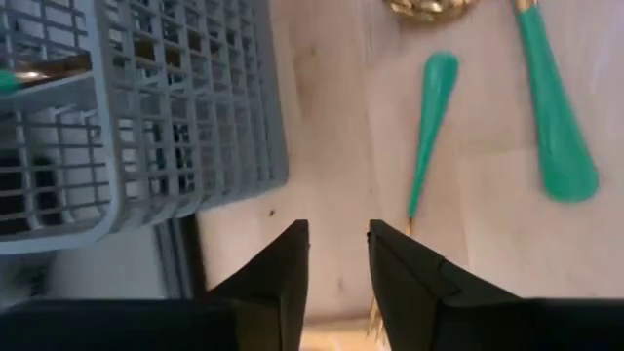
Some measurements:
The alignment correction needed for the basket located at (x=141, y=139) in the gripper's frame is 8.3cm to the left and 2.5cm up.
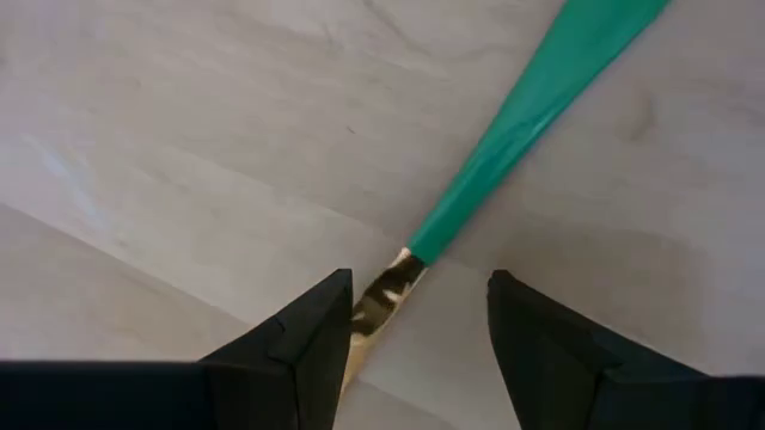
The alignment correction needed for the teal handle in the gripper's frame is 4.6cm to the right and 6.8cm up.
